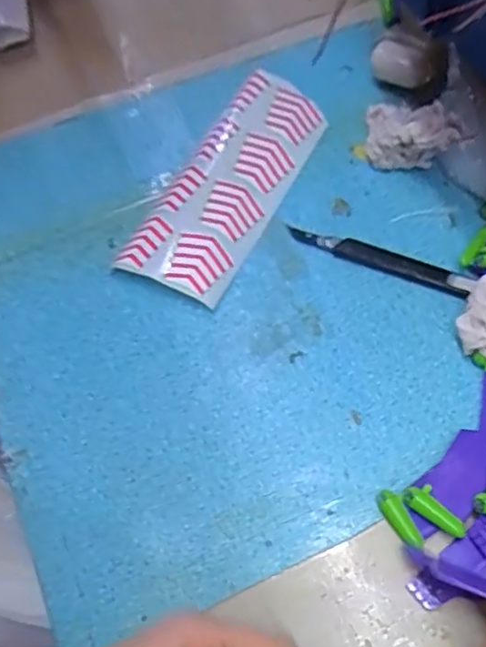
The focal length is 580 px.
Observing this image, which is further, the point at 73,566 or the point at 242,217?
the point at 242,217

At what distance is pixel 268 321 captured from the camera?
0.444 m

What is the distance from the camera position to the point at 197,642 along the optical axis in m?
0.226

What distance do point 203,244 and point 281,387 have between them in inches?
5.09

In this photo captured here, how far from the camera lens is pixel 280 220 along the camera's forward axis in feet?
1.634

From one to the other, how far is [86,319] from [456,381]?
0.893 feet

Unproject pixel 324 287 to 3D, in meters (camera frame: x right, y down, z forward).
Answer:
(0.064, -0.021, 0.456)

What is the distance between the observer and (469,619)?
0.293 m

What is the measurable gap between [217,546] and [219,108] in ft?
1.190

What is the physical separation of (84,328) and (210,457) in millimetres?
142

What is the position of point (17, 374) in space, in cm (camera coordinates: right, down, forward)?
(-15.2, 4.5, 45.1)

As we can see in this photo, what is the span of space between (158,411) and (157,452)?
31 mm

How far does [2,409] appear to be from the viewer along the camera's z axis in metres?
0.435

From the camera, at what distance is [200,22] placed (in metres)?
0.717

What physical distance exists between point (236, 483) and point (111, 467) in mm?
84

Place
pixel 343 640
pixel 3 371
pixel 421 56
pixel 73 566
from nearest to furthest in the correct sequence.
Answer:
pixel 343 640 < pixel 73 566 < pixel 3 371 < pixel 421 56

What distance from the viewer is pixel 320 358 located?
16.56 inches

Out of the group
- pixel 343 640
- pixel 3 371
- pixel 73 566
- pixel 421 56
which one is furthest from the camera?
pixel 421 56

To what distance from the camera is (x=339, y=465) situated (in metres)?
0.370

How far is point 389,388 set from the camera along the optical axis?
396 mm

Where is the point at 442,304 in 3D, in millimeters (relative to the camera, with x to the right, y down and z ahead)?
(148, -12, 427)

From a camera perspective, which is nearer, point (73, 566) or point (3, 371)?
point (73, 566)
